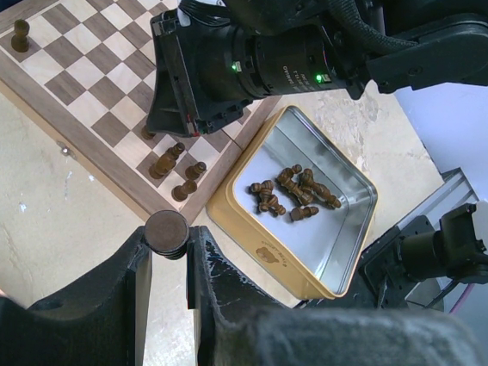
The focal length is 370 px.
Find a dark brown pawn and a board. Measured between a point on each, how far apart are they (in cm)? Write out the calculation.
Dark brown pawn: at (21, 43), depth ≈ 35.7 cm
Board: at (76, 82), depth ≈ 38.2 cm
Offset across the image ≈ 5.6 cm
Depth offset = 38.2 − 35.7 = 2.5 cm
Distance = √(offset across the image² + depth offset²) = √(5.6² + 2.5²) = 6.1 cm
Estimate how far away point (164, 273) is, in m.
0.383
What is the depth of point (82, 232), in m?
0.358
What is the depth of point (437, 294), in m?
0.558
